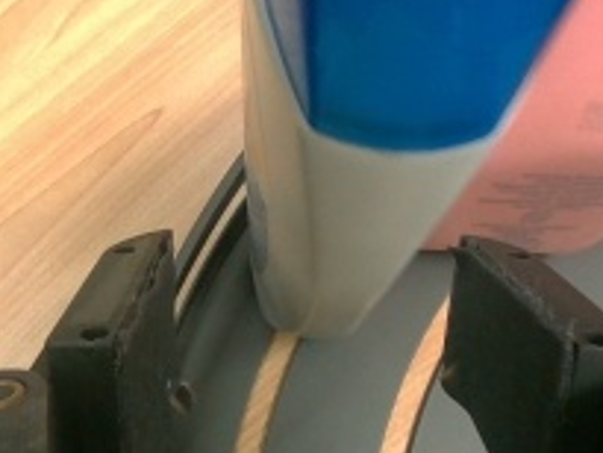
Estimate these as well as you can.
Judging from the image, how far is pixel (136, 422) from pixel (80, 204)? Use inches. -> about 5.4 inches
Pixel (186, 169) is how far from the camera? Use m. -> about 0.208 meters
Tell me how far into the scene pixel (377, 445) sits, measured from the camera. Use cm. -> about 18.2 centimeters
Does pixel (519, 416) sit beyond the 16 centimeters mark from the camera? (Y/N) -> N
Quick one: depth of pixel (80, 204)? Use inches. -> about 8.0 inches
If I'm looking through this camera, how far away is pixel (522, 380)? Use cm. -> about 8.5 centimeters
